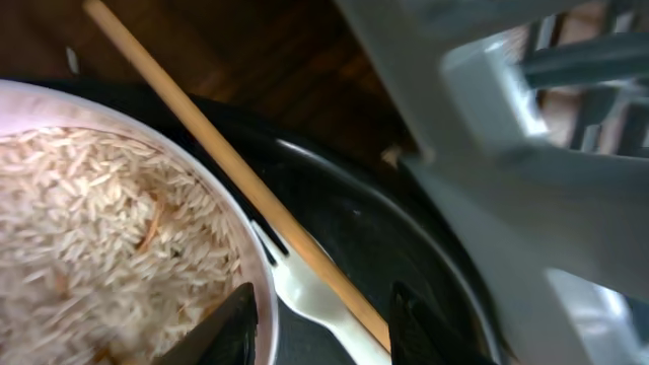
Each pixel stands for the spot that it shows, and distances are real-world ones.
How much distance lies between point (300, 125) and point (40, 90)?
8.2 cm

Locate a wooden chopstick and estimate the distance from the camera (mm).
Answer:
(243, 174), 111 mm

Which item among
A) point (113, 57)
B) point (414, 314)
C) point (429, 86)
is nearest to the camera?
point (414, 314)

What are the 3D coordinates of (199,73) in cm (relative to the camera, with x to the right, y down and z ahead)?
(-4.8, -4.2, 12.4)

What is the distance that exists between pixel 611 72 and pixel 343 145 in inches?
3.73

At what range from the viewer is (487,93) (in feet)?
0.28

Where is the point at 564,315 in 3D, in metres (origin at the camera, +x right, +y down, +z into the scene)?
(0.085, 0.047, 0.116)

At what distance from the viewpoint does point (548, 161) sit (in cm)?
8.2

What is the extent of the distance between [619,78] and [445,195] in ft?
0.21

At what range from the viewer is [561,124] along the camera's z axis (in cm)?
16.7

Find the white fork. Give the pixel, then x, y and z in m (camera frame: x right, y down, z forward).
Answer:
(310, 303), at (-0.006, 0.052, 0.141)

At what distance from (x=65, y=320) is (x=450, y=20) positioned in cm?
13.8

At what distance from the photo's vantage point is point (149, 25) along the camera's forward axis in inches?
4.62

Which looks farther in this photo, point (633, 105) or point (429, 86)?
point (633, 105)

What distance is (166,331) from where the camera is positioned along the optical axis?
0.11 meters

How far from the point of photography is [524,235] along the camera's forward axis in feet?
0.34

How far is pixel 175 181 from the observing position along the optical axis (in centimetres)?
10.8

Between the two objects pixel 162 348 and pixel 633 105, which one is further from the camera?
pixel 633 105

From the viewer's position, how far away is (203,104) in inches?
4.57
